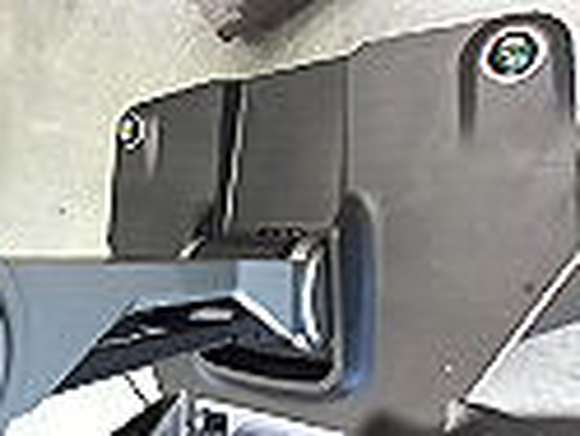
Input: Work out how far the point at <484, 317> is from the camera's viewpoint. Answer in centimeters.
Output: 41.3cm
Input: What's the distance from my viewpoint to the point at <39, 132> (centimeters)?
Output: 122.6cm
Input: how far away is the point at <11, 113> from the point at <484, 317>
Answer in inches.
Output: 57.5in
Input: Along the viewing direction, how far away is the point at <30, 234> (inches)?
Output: 49.3in
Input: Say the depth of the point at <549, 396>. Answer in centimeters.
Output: 64.5cm
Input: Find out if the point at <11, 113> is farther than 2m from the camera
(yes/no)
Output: no
